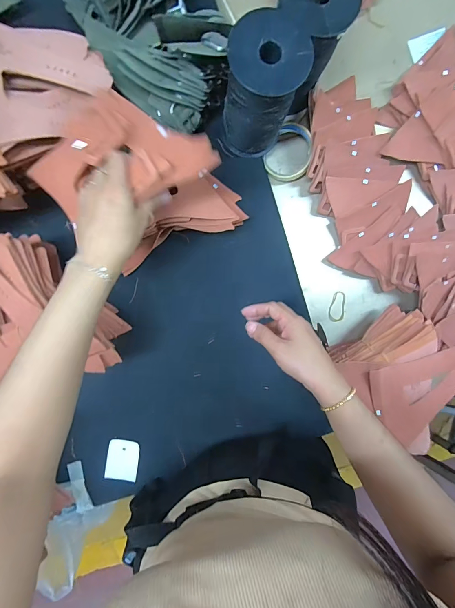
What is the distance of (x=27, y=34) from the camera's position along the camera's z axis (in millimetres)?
361

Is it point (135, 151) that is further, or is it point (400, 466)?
point (135, 151)

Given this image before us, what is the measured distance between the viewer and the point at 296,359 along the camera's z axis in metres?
0.36

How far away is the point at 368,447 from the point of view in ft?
1.08

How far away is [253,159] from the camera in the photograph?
1.695 ft

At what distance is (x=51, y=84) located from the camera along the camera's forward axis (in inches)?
15.02

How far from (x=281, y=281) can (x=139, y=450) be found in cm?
38.4

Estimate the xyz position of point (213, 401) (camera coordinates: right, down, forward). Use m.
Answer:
(-0.025, 0.170, 0.547)

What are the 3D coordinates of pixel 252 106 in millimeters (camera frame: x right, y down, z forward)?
(32, -250, 397)

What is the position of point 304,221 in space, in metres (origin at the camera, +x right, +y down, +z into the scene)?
(0.139, -0.150, 0.566)

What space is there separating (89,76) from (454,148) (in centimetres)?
56.2

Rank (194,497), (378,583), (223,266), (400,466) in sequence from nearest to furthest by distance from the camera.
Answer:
(378,583), (400,466), (194,497), (223,266)

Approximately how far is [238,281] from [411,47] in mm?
505

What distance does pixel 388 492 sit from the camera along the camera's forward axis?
0.32 meters

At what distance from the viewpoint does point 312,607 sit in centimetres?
18.6

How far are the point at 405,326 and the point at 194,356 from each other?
344mm

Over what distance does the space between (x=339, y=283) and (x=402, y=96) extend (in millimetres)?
332

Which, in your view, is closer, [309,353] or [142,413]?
[309,353]

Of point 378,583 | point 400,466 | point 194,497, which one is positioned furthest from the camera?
point 194,497

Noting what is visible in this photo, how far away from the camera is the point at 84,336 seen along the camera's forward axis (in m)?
0.31

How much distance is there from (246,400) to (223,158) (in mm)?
409

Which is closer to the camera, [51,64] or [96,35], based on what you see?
[51,64]

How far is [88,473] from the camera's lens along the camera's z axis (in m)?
0.55
